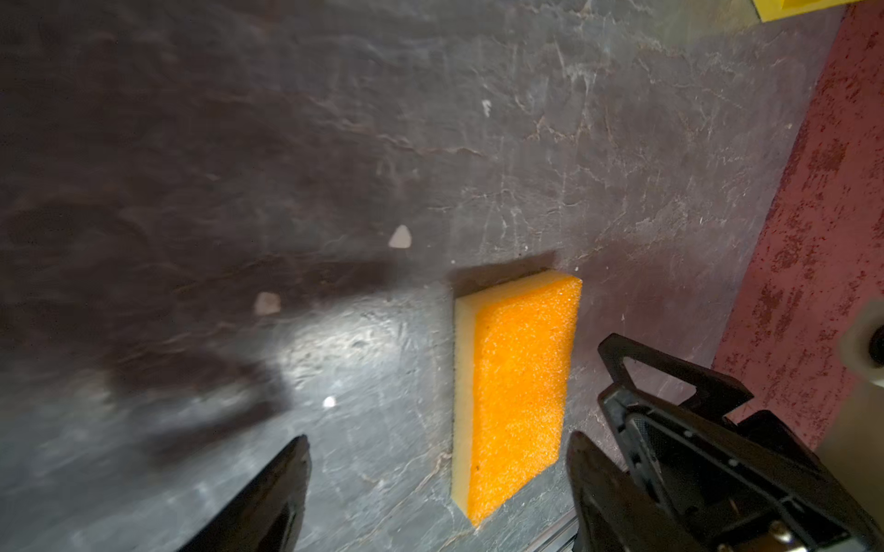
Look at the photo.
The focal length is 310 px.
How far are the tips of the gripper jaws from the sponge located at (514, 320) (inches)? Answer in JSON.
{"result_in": 2.5}

